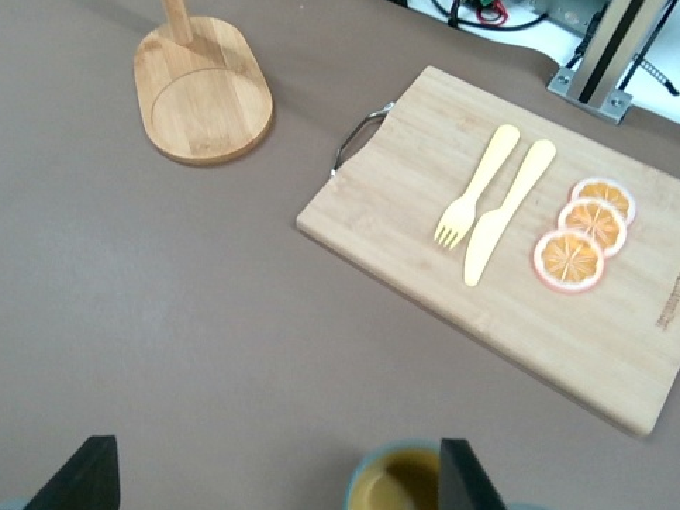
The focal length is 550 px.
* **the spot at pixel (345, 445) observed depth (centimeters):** 41.9
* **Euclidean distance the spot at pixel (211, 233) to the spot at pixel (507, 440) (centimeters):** 31.0
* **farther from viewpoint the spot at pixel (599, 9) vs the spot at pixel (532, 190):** spot at pixel (599, 9)
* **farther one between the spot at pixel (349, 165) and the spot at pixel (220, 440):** spot at pixel (349, 165)
